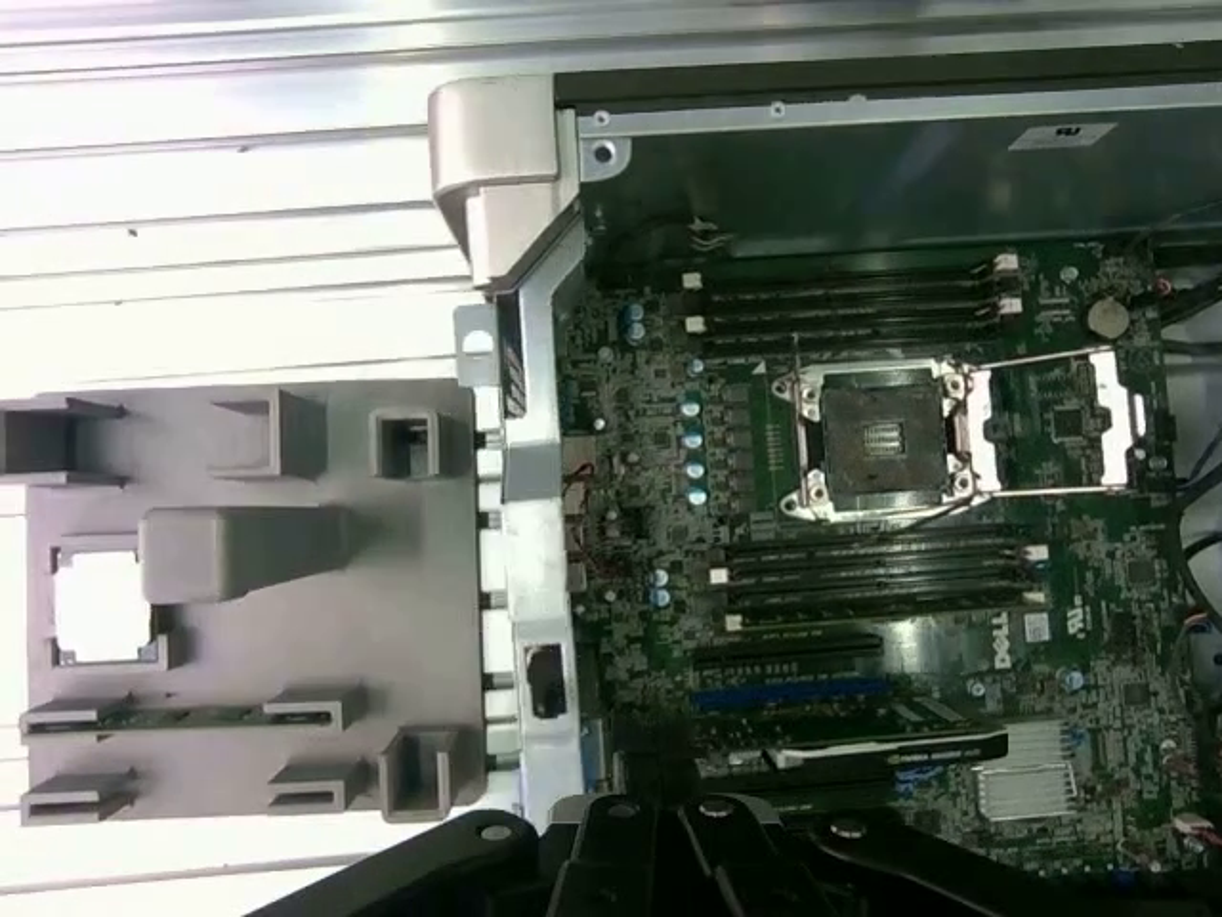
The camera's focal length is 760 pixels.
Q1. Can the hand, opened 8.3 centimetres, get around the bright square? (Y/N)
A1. Y

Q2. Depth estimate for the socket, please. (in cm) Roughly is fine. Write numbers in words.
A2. Thirty-six centimetres

